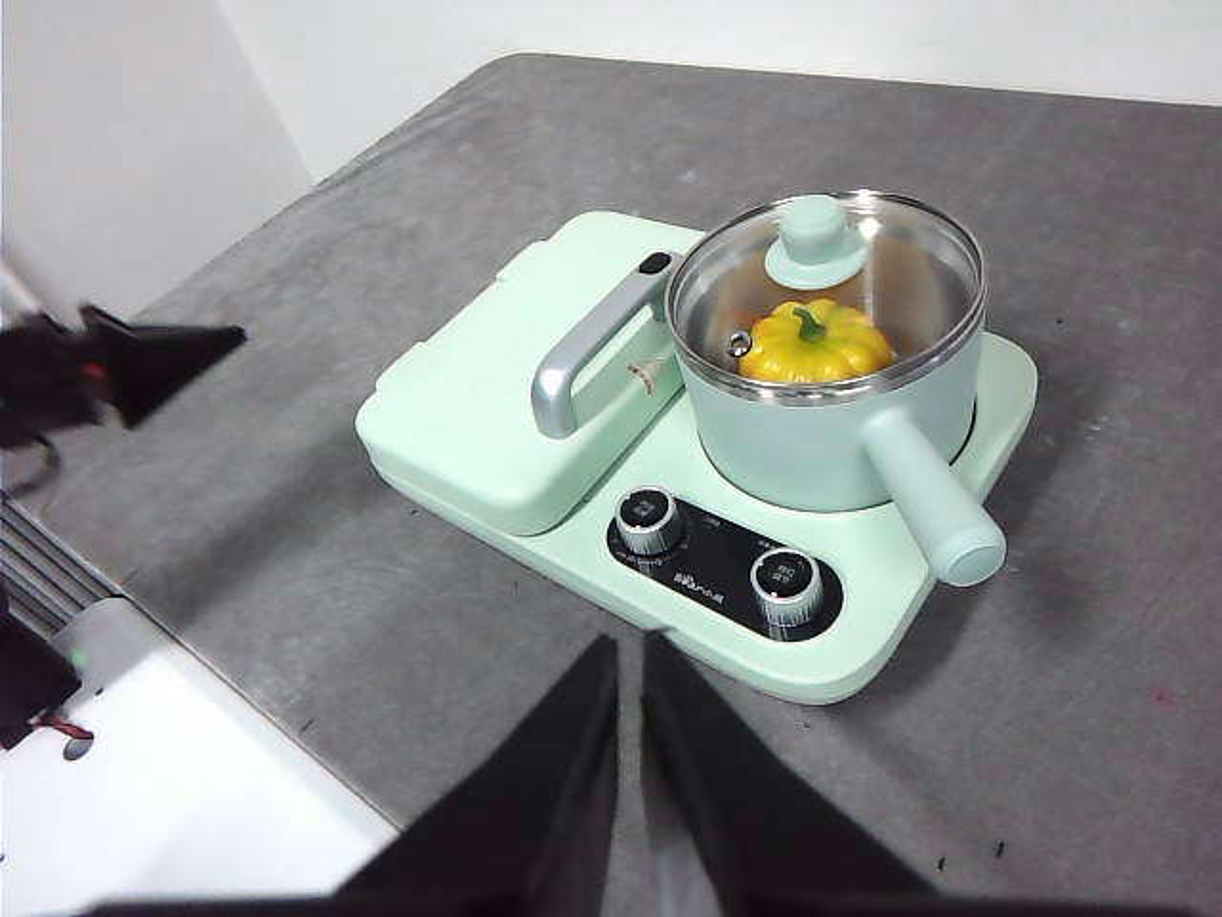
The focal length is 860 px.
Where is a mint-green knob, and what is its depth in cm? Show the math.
Position in the image: (816, 253)
Edge pixels: (816, 195), (816, 287)
Size in pixels = 287 - 195 = 92 px
Physical size: about 4.3 cm
Distance = focal length * physical size / size in pixels = 860 * 4.3 / 92 = 40.2 cm
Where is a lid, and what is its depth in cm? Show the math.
Position in the image: (881, 253)
Edge pixels: (670, 316), (984, 279)
Size in pixels = sqrt((984 - 670)^2 + (316 - 279)^2) = 316 px
Physical size: about 15.4 cm
Distance = focal length * physical size / size in pixels = 860 * 15.4 / 316 = 41.9 cm
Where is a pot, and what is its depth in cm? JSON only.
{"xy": [863, 440], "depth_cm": 40.5}
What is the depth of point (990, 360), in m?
0.49
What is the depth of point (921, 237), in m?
0.45
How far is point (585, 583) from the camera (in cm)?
46.5
